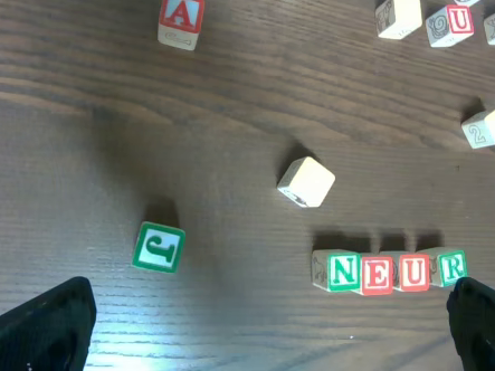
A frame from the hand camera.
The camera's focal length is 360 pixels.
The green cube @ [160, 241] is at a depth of 24.8 cm.
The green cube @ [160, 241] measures 3.0 cm across.
